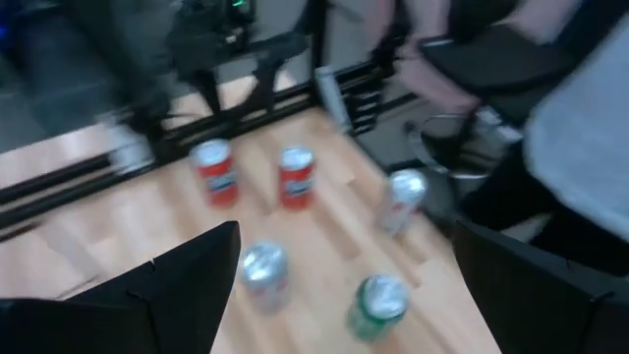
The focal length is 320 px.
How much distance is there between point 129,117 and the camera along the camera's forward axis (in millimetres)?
558

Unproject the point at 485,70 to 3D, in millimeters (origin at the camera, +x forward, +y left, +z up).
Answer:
(1091, -577, 381)

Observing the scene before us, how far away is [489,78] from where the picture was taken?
1.06 meters

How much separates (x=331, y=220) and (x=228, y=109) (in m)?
0.36

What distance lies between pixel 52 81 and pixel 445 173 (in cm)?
212.5

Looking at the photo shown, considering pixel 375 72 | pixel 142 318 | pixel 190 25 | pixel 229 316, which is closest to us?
pixel 142 318

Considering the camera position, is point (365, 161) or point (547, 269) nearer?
point (547, 269)

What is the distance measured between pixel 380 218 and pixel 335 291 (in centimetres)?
14.4

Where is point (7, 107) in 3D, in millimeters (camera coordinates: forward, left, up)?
(1696, 1668, 392)

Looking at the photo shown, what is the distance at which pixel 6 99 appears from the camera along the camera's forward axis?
1.73 m

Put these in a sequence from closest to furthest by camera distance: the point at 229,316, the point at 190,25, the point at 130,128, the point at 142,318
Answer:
the point at 142,318
the point at 190,25
the point at 229,316
the point at 130,128

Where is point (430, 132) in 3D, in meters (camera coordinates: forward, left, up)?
(1.895, -0.675, 0.288)

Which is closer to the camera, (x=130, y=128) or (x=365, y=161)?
(x=130, y=128)

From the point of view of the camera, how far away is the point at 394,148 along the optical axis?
1.84 metres

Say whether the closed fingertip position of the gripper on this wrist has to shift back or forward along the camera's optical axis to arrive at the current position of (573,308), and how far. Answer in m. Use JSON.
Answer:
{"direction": "back", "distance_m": 0.047}

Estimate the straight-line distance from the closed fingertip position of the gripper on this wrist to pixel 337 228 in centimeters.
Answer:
48.8

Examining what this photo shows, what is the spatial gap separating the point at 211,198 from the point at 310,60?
36.7 centimetres

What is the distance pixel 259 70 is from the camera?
14.37 inches

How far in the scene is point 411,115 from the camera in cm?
204.9

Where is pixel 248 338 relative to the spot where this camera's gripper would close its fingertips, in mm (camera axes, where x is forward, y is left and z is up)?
(351, 111, -211)

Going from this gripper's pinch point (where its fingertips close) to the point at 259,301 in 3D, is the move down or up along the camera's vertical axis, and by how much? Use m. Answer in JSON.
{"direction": "down", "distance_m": 0.148}

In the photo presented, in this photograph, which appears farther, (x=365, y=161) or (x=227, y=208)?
(x=365, y=161)

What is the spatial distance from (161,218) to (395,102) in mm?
1849

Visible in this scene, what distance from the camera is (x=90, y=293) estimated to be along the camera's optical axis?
6.1 cm

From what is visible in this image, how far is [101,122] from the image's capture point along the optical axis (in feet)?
2.22

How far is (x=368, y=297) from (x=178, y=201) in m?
0.40

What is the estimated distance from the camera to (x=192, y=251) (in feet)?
0.27
